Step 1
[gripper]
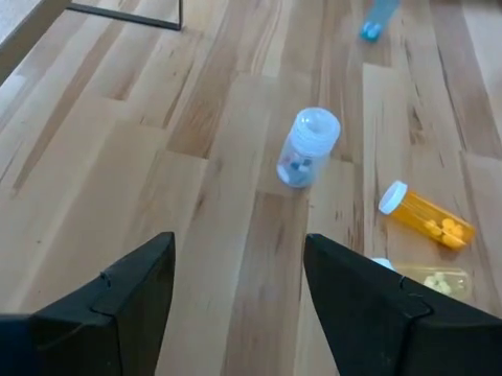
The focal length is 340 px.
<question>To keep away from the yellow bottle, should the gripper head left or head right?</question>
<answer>left</answer>
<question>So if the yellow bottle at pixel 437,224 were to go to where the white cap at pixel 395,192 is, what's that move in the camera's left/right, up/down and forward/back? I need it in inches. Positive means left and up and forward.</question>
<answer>+1.3, +0.9, +0.0</answer>
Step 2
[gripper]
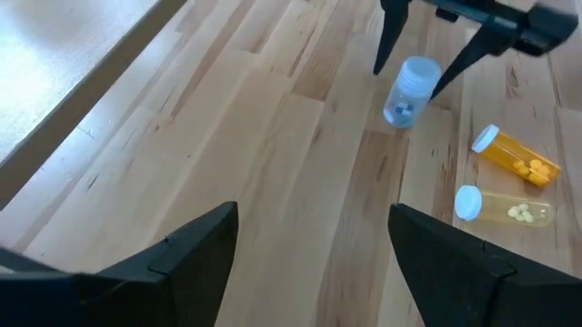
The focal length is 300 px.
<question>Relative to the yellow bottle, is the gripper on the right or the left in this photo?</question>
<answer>left</answer>
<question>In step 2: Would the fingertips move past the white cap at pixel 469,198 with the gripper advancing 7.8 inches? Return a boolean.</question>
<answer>true</answer>
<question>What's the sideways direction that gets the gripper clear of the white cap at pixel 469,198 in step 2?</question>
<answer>left</answer>
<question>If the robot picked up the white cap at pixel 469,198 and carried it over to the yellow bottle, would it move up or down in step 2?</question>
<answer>up</answer>
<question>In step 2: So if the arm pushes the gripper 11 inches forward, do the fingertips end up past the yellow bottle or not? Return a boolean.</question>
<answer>true</answer>
